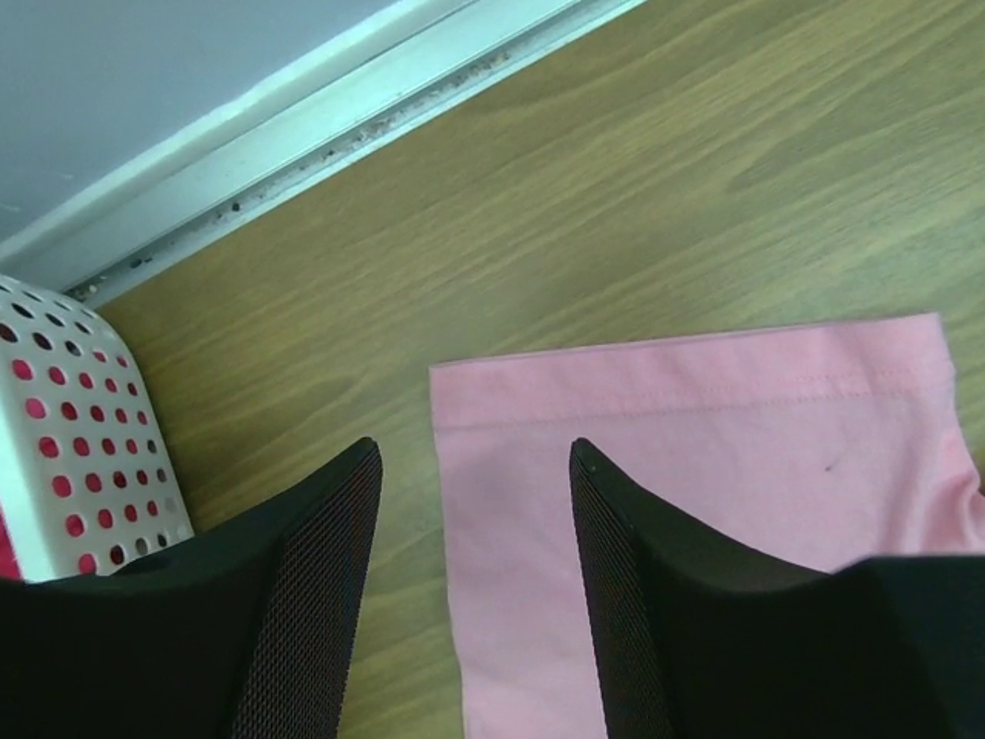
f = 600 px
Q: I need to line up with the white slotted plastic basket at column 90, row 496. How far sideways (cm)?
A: Close to 11.4 cm to the left.
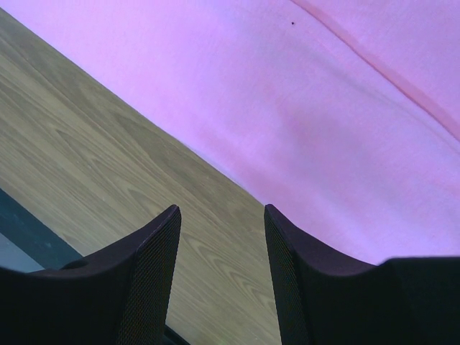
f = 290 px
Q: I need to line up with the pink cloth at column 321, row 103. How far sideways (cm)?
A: Close to 5.6 cm to the right.
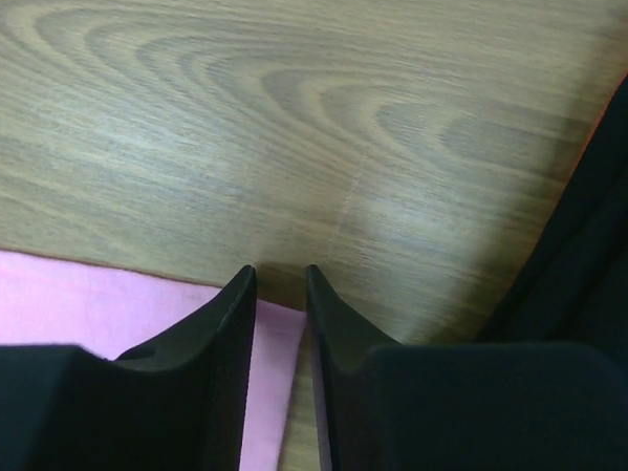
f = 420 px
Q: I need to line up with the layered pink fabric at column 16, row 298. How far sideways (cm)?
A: Close to 10.6 cm to the left.
